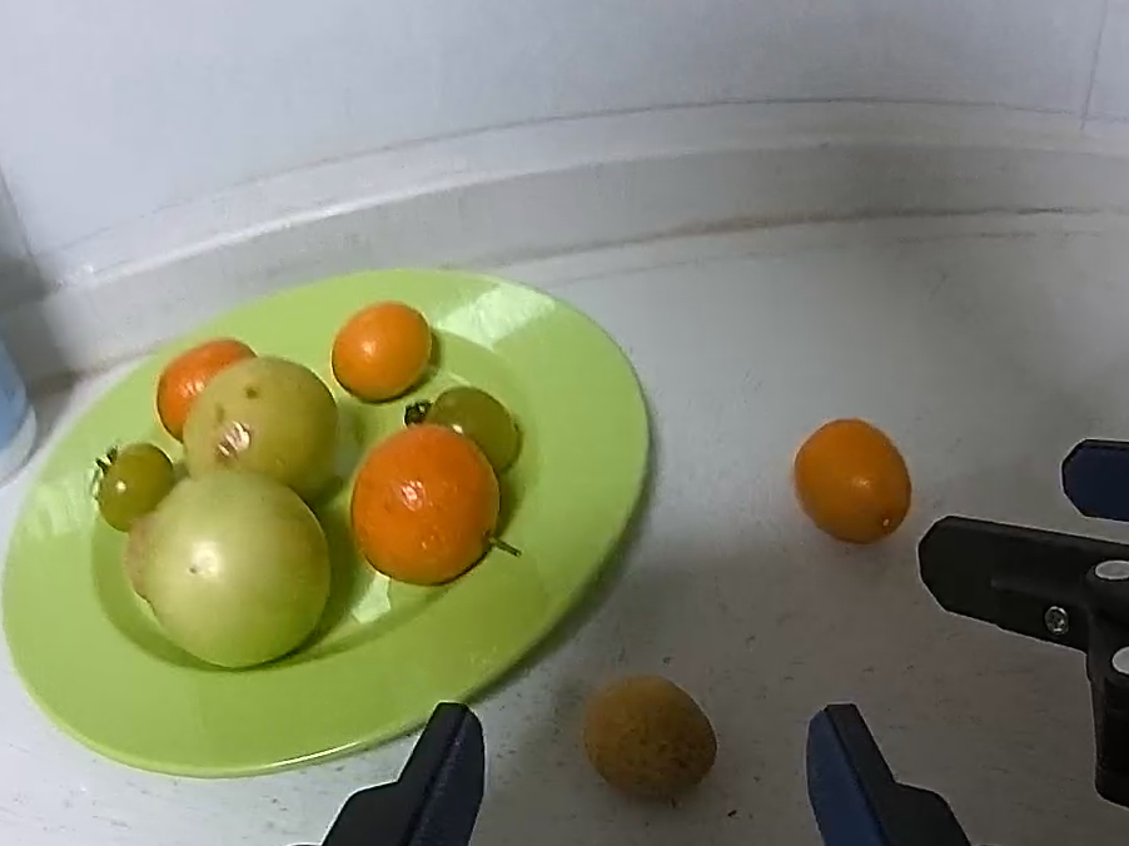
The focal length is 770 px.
### In a coordinate system for this image where y increases upward, would the small brown fruit at (648, 740) get a higher y value than the loose orange at (851, 479)?
no

### Excluding the object nearer the right edge of the view, which one remains, the loose orange at (851, 479) or the small brown fruit at (648, 740)?
the small brown fruit

### If the loose orange at (851, 479) and the small brown fruit at (648, 740) swapped places, on which side of the loose orange at (851, 479) would the small brown fruit at (648, 740) then be in the image, right or left?
right

